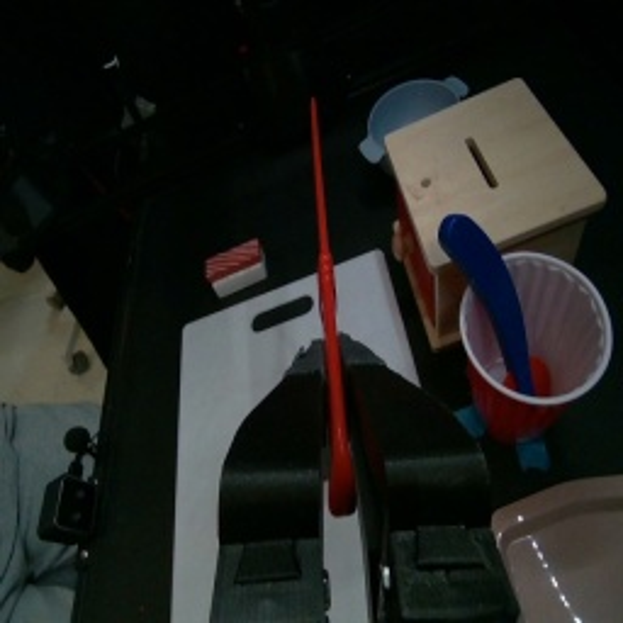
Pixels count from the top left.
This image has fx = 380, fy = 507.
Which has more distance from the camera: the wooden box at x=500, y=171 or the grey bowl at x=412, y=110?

The grey bowl is more distant.

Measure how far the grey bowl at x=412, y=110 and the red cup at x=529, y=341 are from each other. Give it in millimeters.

Around 312 millimeters, point to point.

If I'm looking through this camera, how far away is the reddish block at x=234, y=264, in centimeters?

About 48.8 centimeters.

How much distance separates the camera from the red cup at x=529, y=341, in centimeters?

The red cup at x=529, y=341 sits about 33.5 centimeters away.

